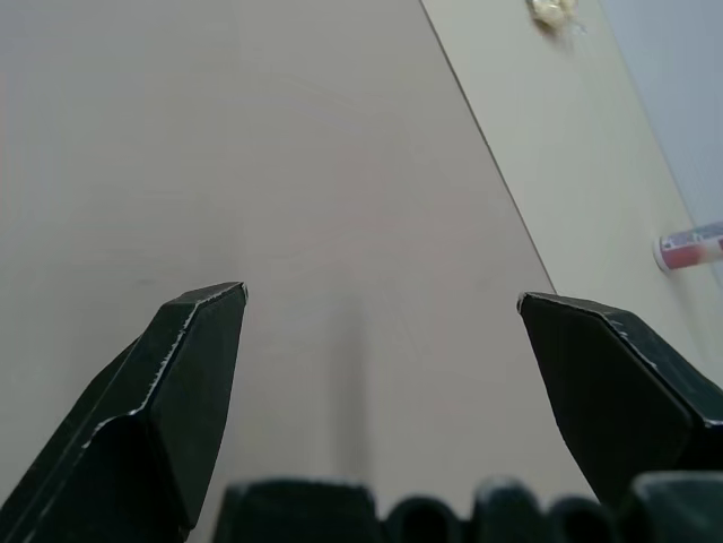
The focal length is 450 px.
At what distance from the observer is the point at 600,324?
7.1cm

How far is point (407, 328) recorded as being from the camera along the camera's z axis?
7.49 inches

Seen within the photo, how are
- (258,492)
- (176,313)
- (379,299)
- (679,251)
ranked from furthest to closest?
(679,251) → (379,299) → (176,313) → (258,492)

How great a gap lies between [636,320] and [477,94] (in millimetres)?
258

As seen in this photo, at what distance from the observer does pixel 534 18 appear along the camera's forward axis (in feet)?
1.34

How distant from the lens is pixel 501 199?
0.28 m

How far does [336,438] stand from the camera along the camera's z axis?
6.02 inches

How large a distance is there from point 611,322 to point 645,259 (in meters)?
0.45

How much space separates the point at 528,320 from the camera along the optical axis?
0.323 ft

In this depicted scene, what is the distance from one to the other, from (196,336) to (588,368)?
64 millimetres

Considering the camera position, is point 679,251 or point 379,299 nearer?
point 379,299

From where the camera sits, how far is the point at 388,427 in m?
0.17

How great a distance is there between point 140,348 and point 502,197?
0.832 feet

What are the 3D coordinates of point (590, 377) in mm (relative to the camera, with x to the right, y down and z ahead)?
(39, 18, 74)

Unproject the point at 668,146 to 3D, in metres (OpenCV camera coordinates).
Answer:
(0.412, -0.164, 0.585)

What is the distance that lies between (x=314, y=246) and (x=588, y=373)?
0.11 metres

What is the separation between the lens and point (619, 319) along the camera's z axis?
70 mm

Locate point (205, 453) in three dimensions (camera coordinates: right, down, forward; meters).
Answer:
(-0.025, 0.030, 0.073)

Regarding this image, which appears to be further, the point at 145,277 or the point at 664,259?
the point at 664,259

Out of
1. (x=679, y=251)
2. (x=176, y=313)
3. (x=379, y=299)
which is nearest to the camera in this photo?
(x=176, y=313)

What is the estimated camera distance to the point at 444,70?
0.919ft

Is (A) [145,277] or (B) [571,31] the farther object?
(B) [571,31]

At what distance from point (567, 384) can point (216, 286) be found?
3.01 inches
